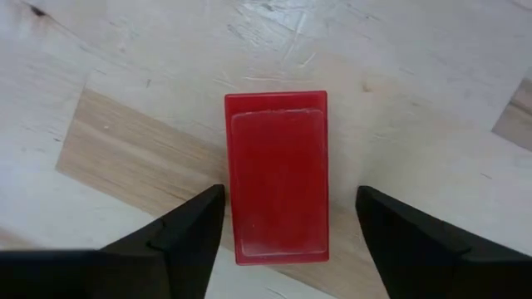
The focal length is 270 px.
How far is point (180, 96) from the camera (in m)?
0.099
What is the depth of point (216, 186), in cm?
10.2
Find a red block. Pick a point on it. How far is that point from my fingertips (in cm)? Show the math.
Where the fingertips would meet: pixel (292, 196), depth: about 10.9 cm
Red block: pixel (278, 174), depth: about 8.5 cm
Ahead = object depth - fingertip depth = 8.5 - 10.9 = -2.4 cm
Right of the fingertips: about -0.7 cm
Down from the fingertips: about -1.1 cm
Straight-line distance = sqrt(ahead^2 + right^2 + down^2) = sqrt((-2.4)^2 + (-0.7)^2 + (-1.1)^2) = 2.7 cm
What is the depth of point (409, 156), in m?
0.102
